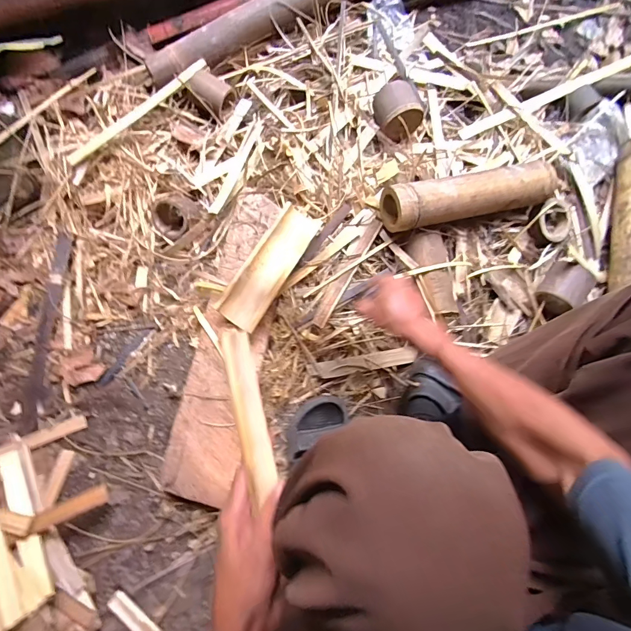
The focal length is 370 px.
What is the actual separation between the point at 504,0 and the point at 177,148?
0.86 m

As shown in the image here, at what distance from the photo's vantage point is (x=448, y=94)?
2.582 feet

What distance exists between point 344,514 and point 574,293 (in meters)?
0.70

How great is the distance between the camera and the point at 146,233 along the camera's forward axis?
0.71 m

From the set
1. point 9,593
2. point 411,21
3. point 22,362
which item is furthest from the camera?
point 411,21

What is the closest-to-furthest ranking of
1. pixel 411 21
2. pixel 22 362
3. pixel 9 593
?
pixel 9 593 → pixel 22 362 → pixel 411 21

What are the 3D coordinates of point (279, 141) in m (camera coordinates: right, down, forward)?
(-0.072, -0.345, 0.735)

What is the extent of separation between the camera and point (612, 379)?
35.5 centimetres

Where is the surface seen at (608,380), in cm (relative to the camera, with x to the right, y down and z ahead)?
(28.2, 6.2, 35.7)

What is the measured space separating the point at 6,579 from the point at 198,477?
29.0cm

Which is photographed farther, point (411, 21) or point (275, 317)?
point (411, 21)

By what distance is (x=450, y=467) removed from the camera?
164 millimetres

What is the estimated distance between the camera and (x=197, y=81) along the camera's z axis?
30.02 inches

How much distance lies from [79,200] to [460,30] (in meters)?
0.94

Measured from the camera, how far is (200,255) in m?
0.72

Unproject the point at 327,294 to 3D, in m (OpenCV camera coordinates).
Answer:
(0.022, -0.039, 0.671)

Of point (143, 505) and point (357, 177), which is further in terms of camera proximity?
point (357, 177)

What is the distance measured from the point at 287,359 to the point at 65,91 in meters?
0.76

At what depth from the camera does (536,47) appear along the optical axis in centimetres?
87.8

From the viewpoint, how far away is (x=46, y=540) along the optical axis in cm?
59.0

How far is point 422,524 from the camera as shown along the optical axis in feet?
0.49

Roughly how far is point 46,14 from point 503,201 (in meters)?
0.97

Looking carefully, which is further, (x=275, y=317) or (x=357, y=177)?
(x=357, y=177)
